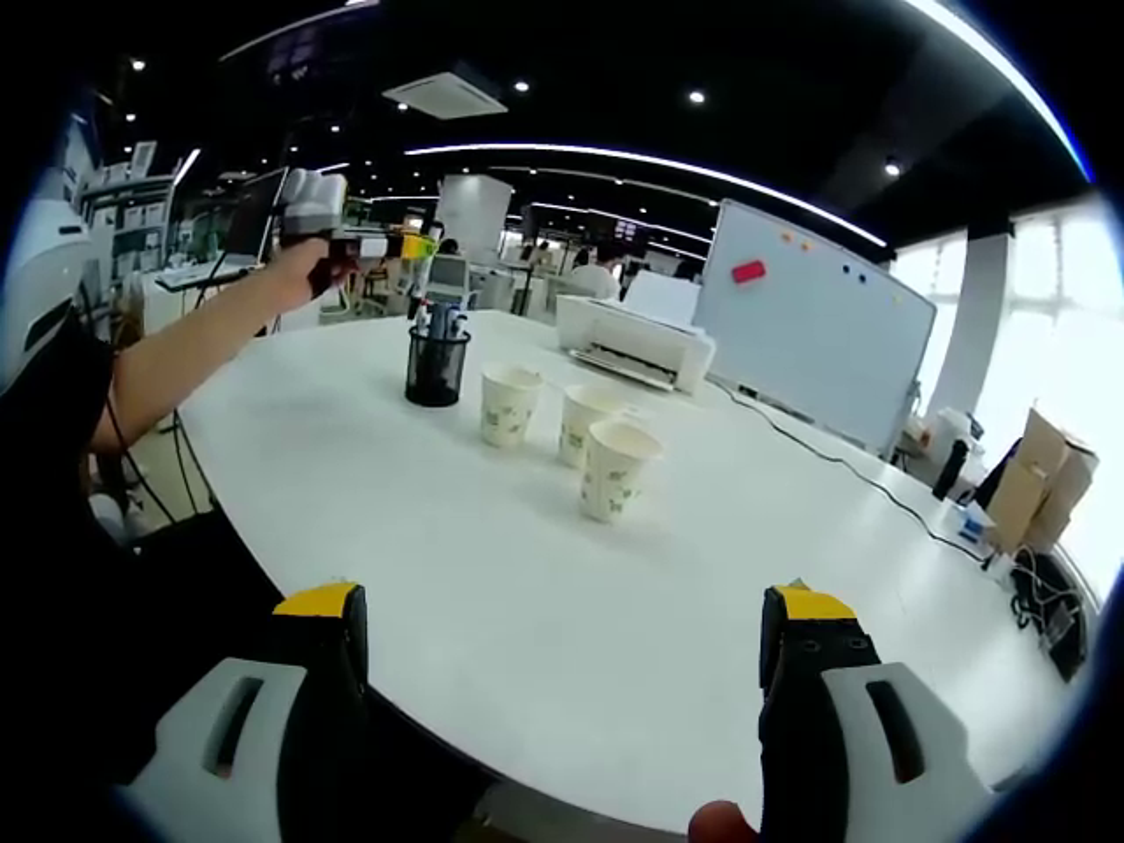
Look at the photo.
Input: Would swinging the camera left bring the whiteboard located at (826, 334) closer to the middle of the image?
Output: no
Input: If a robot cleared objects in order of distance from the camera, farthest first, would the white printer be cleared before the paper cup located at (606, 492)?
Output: yes
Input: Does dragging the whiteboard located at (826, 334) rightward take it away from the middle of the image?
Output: yes
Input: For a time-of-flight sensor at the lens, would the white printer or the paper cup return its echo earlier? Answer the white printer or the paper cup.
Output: the paper cup
